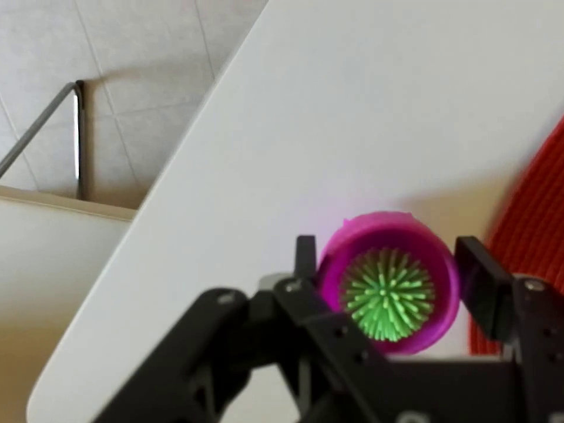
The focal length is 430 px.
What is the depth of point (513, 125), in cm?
18.1
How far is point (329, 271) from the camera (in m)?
0.166
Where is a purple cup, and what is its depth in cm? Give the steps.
Pixel: (381, 227)
Opposite edges: (336, 231), (449, 327)
Apparent size = √((449 - 336)² + (327 - 231)²) = 148 px
True size ≈ 5.7 cm
Depth = focal length · true size / apparent size = 430 · 5.7 / 148 = 16.6 cm
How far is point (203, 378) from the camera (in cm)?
9.2
